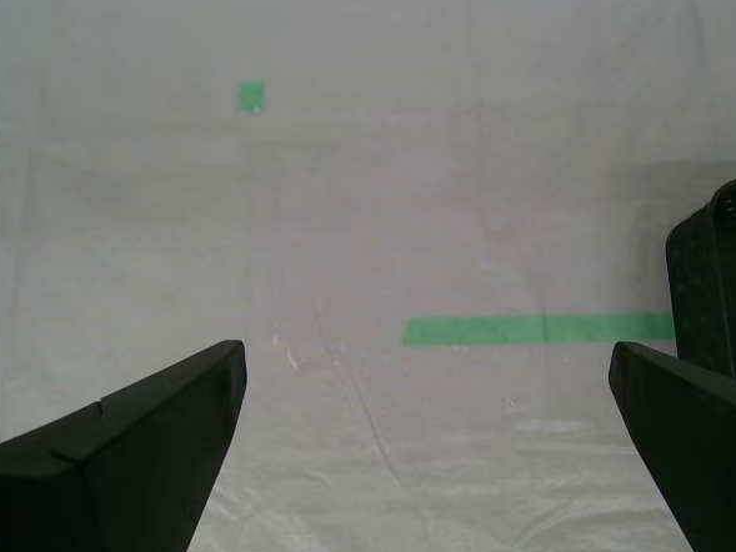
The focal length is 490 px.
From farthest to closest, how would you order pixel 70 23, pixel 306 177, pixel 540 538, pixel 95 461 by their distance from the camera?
pixel 70 23 > pixel 306 177 > pixel 540 538 > pixel 95 461

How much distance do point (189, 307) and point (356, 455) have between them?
15.3cm

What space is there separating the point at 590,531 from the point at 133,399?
319 millimetres

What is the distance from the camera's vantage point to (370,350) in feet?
1.089

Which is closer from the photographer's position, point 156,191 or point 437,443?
point 437,443

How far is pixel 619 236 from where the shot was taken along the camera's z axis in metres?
0.340

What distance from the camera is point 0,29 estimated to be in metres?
0.407

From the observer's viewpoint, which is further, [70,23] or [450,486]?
[70,23]

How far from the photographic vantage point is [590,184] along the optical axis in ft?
1.145

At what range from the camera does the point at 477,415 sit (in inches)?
12.56

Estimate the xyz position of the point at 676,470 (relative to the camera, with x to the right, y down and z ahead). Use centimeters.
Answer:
(5.4, 3.4, 8.3)

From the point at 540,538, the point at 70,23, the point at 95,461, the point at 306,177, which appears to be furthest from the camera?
the point at 70,23

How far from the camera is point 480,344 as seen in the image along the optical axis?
32.9cm

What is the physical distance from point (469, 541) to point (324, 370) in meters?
0.142

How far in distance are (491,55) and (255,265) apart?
24.0cm

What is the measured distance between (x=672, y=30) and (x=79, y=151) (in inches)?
18.33

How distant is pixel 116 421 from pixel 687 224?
34.8 centimetres

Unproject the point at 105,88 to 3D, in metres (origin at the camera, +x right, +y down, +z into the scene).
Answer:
(-0.206, -0.147, 0.389)

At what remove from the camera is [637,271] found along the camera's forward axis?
1.098 feet

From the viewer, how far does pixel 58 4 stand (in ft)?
1.346

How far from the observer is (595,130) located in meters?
0.358

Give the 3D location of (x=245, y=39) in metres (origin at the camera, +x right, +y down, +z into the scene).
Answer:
(-0.097, -0.188, 0.391)

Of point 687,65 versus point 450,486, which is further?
point 687,65
